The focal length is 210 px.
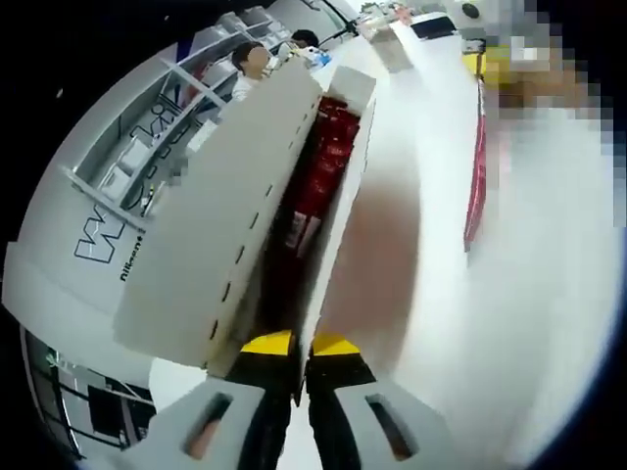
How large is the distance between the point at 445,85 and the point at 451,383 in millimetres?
399

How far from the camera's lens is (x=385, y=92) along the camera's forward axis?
30.7cm

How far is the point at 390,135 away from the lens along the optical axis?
24.5 cm

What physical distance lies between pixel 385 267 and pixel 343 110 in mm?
148

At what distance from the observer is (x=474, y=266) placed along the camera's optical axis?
118mm

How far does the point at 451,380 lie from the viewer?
9.1 centimetres

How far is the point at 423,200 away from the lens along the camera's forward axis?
0.174 m

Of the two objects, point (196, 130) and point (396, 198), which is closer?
point (396, 198)

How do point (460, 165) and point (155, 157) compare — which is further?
point (155, 157)

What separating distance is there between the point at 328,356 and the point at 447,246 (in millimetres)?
131

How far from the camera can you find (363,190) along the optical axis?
232mm

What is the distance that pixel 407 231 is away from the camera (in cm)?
17.3

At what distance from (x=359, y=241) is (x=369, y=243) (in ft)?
0.042

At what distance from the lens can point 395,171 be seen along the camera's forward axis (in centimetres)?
21.3

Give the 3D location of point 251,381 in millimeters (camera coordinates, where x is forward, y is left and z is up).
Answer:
(60, 20, -53)

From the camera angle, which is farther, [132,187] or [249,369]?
[132,187]

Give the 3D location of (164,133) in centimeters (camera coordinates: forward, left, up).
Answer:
(137.6, 129.5, 94.3)

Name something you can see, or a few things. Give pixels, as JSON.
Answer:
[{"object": "white table", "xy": [529, 294]}, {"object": "long white carton", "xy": [211, 245]}]
